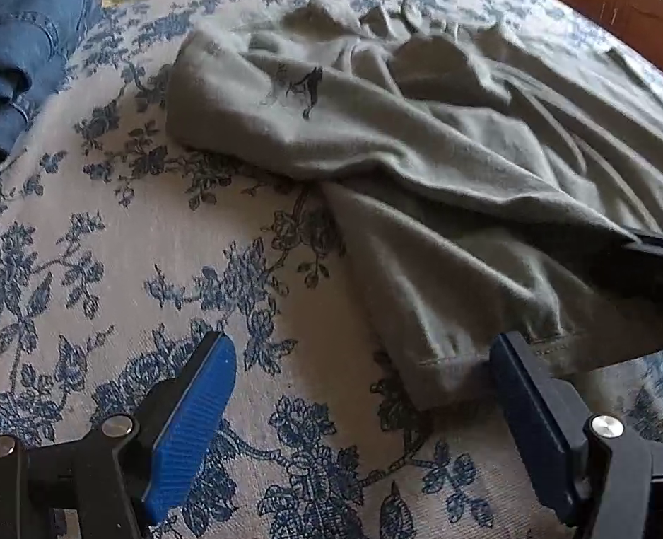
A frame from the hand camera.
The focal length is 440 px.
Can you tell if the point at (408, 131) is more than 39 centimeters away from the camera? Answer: No
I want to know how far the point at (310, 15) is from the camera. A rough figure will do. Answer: 27 centimeters
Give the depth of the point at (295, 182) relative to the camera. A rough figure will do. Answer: 18 centimeters
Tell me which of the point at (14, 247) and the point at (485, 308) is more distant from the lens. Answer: The point at (14, 247)
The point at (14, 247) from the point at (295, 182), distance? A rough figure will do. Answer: 13 centimeters
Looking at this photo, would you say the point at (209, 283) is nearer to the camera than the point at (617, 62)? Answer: Yes
